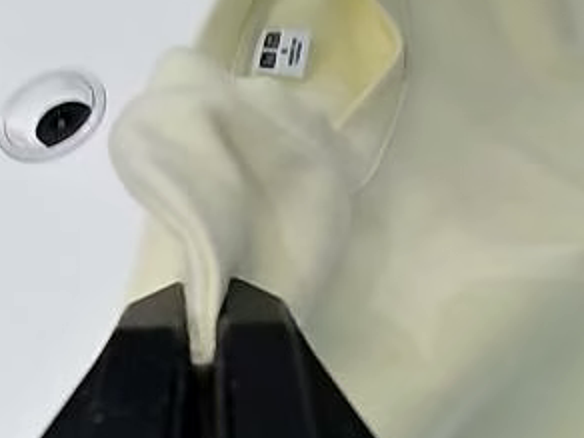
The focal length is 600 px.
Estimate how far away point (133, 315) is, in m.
0.080
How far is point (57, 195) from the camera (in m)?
0.296
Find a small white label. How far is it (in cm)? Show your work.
Pixel: (281, 55)
Opposite edges: (256, 48), (307, 55)
Apparent size = sqrt((307 - 256)^2 + (55 - 48)^2) = 51 px
True size ≈ 1.6 cm
Distance = focal length * true size / apparent size = 600 * 1.6 / 51 = 18.8 cm
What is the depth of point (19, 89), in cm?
34.0
